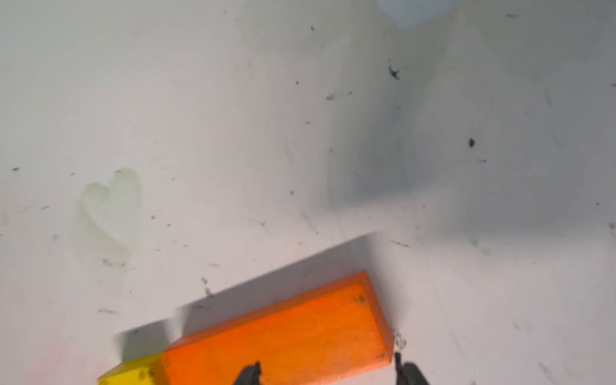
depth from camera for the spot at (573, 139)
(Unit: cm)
11.0 cm

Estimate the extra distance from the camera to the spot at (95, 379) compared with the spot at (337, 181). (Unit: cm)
4.6 cm

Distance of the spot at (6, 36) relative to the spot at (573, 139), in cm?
25.8 cm

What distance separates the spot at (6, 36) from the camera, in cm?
18.3 cm

